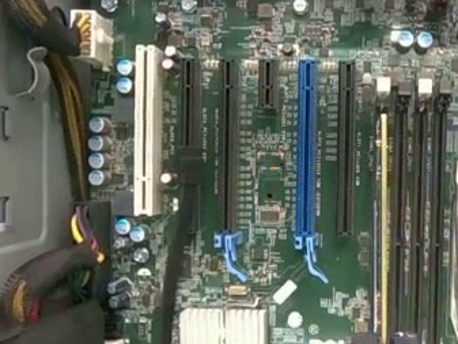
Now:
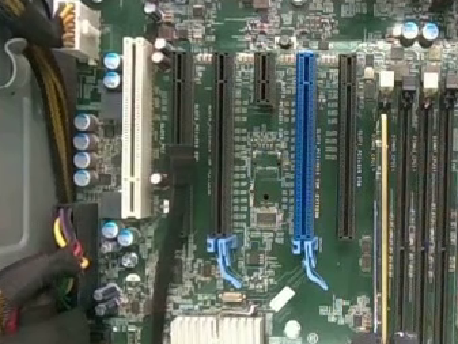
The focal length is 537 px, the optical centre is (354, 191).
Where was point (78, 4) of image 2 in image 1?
[93, 14]
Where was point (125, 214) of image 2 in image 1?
[137, 211]
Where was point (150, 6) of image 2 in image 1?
[160, 15]
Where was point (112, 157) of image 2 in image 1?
[124, 157]
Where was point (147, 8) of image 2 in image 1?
[158, 18]
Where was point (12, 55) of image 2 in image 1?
[34, 62]
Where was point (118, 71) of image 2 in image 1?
[131, 77]
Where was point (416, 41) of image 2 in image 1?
[412, 48]
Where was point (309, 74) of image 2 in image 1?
[310, 79]
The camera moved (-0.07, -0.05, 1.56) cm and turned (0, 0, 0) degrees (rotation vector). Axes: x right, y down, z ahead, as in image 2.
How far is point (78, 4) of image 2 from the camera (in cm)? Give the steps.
Match in image 1: (93, 14)
Lens distortion: small
Corrected for the turn = (93, 14) rotated by (0, 0, 0) degrees = (93, 14)
Shift in x = 93 - 78 = 15 px
Pixels from centre = 93 - 354 = -261 px
Depth = (focal length * move right - pixels from centre * move ahead) / shift = (537 * (-0.07) - (-261) * 1.56) / 15 = (-37.59 - (-407.16)) / 15 = 369.57 / 15 = 24.6 cm
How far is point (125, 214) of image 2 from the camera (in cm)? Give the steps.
Match in image 1: (137, 211)
Lens distortion: small
Corrected for the turn = (137, 211) rotated by (0, 0, 0) degrees = (137, 211)
Shift in x = 137 - 125 = 12 px
Pixels from centre = 137 - 354 = -217 px
Depth = (focal length * move right - pixels from centre * move ahead) / shift = (537 * (-0.07) - (-217) * 1.56) / 12 = (-37.59 - (-338.52)) / 12 = 300.93 / 12 = 25.1 cm
